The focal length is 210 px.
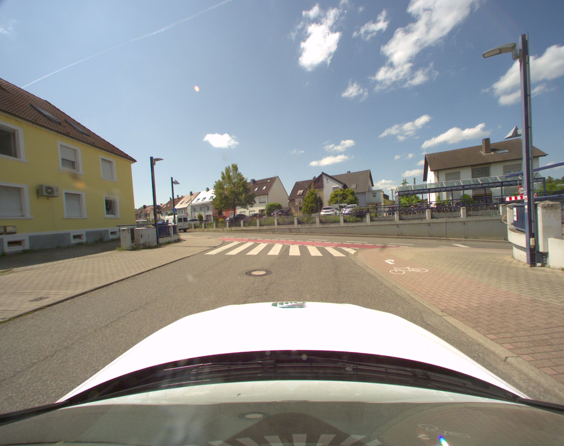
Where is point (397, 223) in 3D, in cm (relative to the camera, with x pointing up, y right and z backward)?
(-18, 1047, -1986)

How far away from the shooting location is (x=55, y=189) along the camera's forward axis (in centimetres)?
1244

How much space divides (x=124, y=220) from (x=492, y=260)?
23735 millimetres

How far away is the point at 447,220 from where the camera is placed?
18.4 metres

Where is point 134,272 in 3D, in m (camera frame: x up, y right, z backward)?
(-1.53, -4.59, -6.39)

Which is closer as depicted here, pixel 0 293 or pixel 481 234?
pixel 0 293

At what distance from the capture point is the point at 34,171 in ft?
39.0

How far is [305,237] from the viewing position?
19.2m

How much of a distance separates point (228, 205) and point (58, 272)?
24.1 metres

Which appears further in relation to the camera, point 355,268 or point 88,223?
point 88,223

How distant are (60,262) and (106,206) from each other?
35.5ft

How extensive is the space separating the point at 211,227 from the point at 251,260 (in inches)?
1020

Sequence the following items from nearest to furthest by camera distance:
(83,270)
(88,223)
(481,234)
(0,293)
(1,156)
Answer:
(0,293) → (83,270) → (1,156) → (88,223) → (481,234)

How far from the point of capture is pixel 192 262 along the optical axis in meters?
8.00

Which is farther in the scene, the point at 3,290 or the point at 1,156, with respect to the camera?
the point at 1,156

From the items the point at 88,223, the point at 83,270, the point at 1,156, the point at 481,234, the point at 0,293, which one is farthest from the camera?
the point at 481,234

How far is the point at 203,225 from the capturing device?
1230 inches

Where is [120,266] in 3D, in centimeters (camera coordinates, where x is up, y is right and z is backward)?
(-149, -561, -714)

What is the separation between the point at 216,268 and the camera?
22.5ft

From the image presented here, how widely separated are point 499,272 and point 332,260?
14.8 feet

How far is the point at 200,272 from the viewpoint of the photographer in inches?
256

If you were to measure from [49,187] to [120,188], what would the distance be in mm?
6079

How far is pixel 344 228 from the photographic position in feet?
71.4
